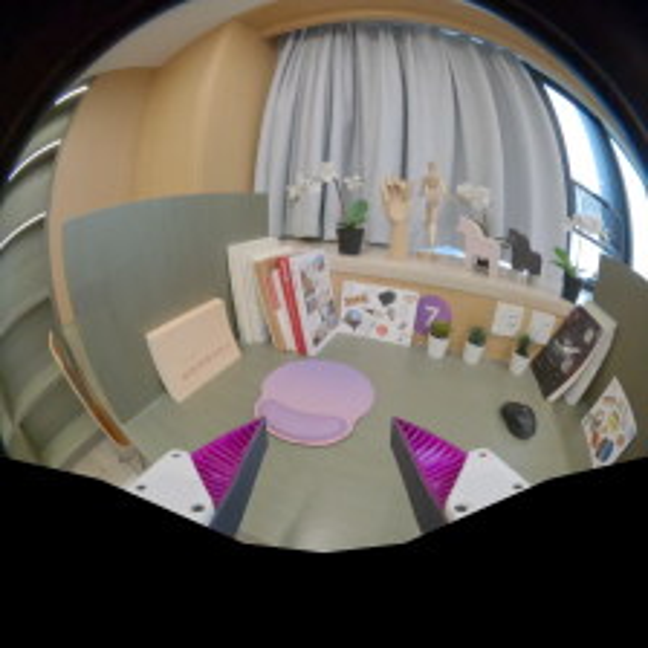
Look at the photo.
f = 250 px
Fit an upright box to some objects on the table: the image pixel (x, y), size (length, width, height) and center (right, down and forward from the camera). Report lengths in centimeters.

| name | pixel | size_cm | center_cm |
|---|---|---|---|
| purple mouse pad | [313, 400] | [22.6, 20.9, 1.7] | [-2.5, 14.2, 48.5] |

